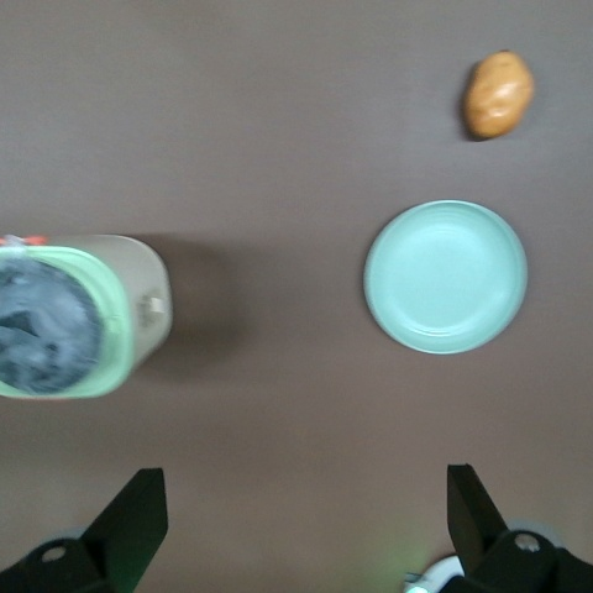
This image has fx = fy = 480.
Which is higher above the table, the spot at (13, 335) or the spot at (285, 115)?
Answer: The spot at (13, 335).
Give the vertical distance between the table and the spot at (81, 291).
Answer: 18.1 cm.
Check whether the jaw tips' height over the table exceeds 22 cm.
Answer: Yep.
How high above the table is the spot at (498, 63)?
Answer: 4.7 cm.
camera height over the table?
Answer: 61.8 cm.
